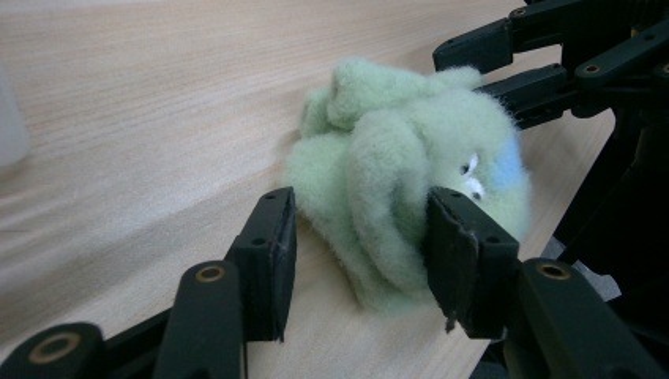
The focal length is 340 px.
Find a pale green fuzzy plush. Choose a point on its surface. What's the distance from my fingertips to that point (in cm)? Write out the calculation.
Where the fingertips would meet: at (363, 212), depth ≈ 11.4 cm
Pale green fuzzy plush: at (398, 127), depth ≈ 10.0 cm
Forward = object depth − fingertip depth = 10.0 − 11.4 = -1.4 cm
Right of the fingertips ≈ 0.9 cm
Down from the fingertips ≈ -2.6 cm
Straight-line distance = √(forward² + right² + down²) = √((-1.4)² + 0.9² + (-2.6)²) = 3.1 cm
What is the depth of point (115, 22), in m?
0.121
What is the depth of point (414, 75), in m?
0.127
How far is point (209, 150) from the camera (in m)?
0.119
